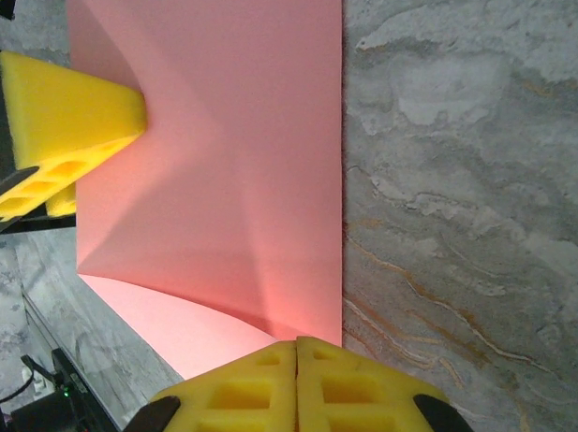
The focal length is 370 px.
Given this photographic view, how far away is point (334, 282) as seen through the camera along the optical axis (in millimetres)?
116

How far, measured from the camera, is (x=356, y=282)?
11.2cm

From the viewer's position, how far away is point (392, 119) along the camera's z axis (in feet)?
0.31

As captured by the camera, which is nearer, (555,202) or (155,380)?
(555,202)

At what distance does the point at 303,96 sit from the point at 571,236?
2.95 inches

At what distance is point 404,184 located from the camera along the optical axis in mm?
95

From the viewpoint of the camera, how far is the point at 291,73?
10.9 centimetres

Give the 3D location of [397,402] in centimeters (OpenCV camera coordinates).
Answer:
(1.8, 3.1, 6.1)

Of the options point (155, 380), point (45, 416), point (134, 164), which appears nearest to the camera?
point (134, 164)

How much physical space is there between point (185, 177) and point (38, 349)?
0.66 meters

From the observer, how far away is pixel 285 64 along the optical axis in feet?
0.36

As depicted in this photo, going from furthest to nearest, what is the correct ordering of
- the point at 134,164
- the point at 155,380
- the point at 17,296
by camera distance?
the point at 17,296, the point at 155,380, the point at 134,164

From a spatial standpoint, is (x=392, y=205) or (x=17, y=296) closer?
(x=392, y=205)

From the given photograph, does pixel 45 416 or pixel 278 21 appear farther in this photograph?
pixel 45 416

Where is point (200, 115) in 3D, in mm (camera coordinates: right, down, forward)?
(-29, -33, 122)

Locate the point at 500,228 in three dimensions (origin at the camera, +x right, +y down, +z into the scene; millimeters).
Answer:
(47, 3, 81)

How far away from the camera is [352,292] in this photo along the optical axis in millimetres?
114

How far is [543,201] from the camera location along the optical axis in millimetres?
74

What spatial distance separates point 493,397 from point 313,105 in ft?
0.30

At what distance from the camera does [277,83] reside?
11.2cm

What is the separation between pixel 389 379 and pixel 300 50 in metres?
0.09

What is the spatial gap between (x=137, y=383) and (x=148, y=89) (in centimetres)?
24.7
